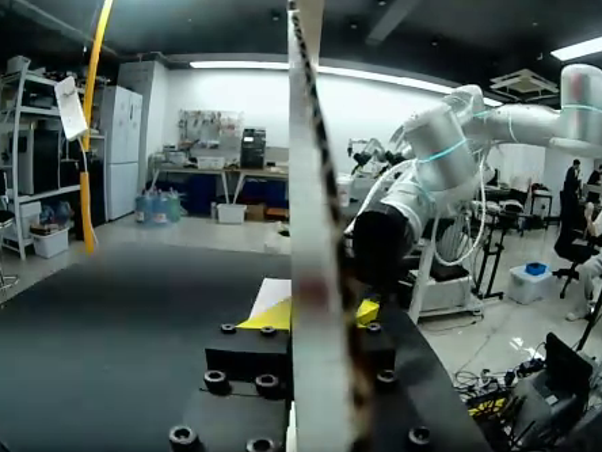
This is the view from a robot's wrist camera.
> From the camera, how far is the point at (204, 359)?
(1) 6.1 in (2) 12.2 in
2
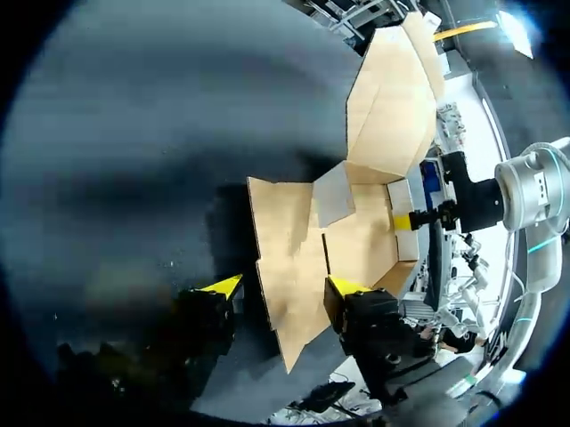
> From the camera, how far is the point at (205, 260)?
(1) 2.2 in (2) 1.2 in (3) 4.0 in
3
